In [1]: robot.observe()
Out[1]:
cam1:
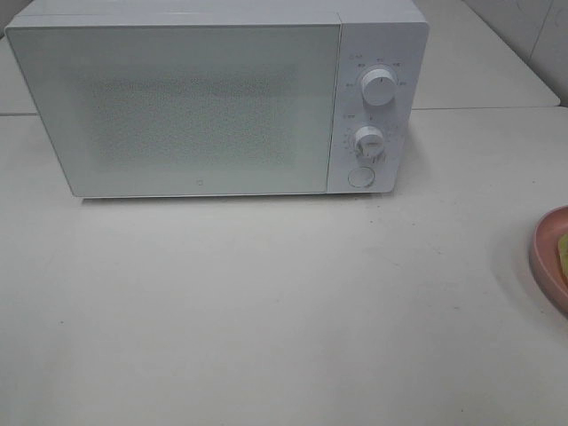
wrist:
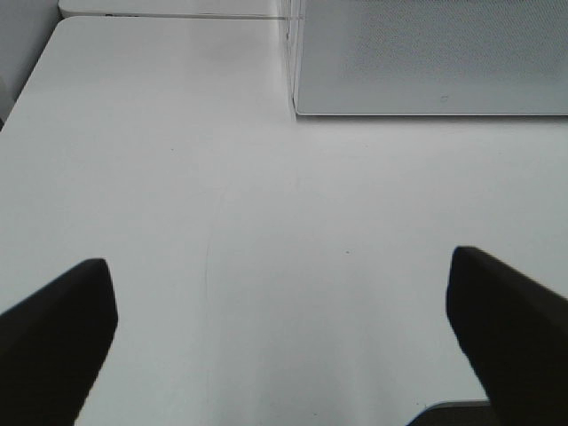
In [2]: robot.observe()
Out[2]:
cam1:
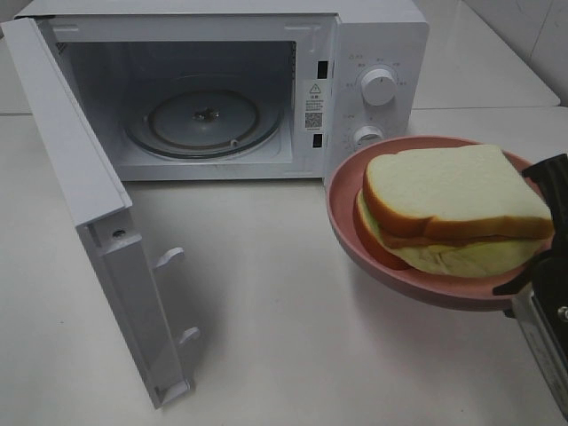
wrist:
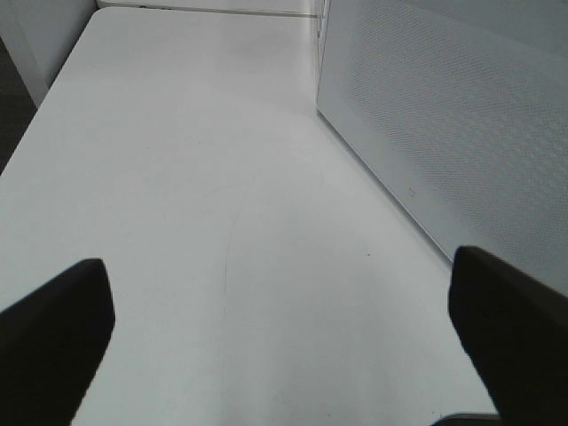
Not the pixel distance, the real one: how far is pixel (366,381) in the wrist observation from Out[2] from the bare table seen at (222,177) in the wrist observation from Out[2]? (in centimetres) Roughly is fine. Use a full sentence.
The 3D distance between pixel (366,381) in the wrist observation from Out[2] and the bare table seen at (222,177) in the wrist observation from Out[2] comes to 25 cm.
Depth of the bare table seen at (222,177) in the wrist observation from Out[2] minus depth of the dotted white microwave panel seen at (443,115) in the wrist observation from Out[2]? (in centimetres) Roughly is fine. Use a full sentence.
Relative to the camera, the bare table seen at (222,177) in the wrist observation from Out[2] is deeper than the dotted white microwave panel seen at (443,115) in the wrist observation from Out[2] by 12 cm.
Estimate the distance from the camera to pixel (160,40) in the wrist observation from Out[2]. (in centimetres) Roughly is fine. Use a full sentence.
The depth of pixel (160,40) in the wrist observation from Out[2] is 64 cm.
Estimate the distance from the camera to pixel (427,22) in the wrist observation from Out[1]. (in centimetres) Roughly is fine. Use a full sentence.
The camera depth at pixel (427,22) in the wrist observation from Out[1] is 45 cm.
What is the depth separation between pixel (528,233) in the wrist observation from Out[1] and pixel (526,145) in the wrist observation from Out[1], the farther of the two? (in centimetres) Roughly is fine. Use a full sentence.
The additional distance from the camera to pixel (526,145) in the wrist observation from Out[1], beyond pixel (528,233) in the wrist observation from Out[1], is 9 cm.
